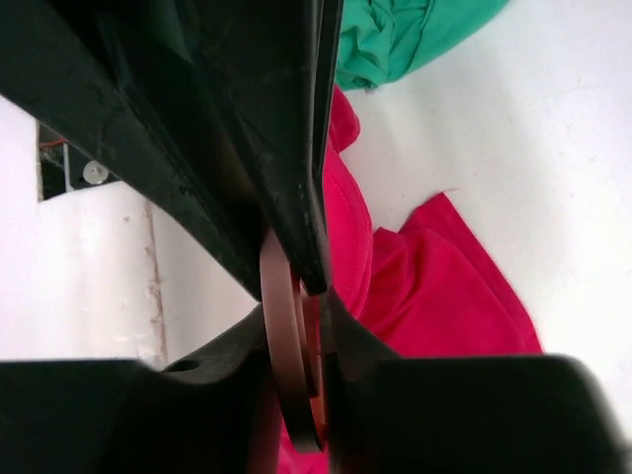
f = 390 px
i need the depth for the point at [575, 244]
~0.407 m
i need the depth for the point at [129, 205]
~0.440 m
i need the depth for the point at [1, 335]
~0.414 m
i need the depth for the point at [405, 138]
~0.445 m
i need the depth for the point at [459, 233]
~0.411 m
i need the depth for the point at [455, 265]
~0.397 m
